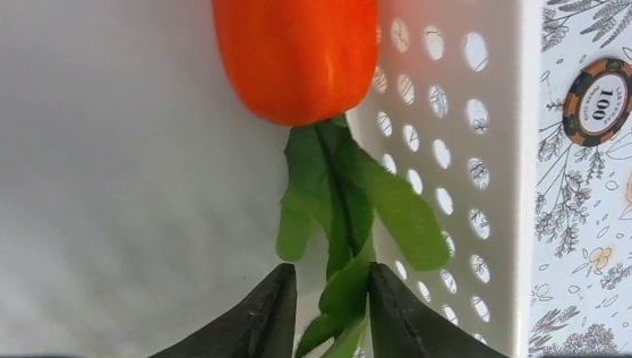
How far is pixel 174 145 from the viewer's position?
0.160 m

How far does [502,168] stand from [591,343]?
24.8 centimetres

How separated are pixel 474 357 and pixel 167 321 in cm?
13.8

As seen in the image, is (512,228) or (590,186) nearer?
(512,228)

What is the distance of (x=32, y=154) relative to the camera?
0.483 ft

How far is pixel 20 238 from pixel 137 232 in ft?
0.112

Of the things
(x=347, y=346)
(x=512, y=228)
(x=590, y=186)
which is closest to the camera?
(x=512, y=228)

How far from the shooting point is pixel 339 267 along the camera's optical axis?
13.2 centimetres

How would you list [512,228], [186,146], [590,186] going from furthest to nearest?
[590,186]
[186,146]
[512,228]

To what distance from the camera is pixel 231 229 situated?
0.178m

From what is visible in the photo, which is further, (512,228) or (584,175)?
(584,175)

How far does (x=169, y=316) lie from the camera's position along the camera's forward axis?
0.600 feet

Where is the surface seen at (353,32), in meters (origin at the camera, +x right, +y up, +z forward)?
(0.010, 0.037, 0.125)

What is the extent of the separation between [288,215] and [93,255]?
0.066 meters

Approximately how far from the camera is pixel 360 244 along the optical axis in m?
0.129

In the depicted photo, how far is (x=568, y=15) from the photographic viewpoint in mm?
197

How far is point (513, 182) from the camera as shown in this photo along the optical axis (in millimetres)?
109

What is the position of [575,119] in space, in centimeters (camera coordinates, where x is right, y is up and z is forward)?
(11.6, 2.6, 21.6)

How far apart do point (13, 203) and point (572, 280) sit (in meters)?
0.263

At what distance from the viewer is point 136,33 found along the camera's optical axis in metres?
0.146

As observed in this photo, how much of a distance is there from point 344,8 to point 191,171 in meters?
0.075

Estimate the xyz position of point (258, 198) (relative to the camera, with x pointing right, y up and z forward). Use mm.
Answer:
(-20, -7, 177)
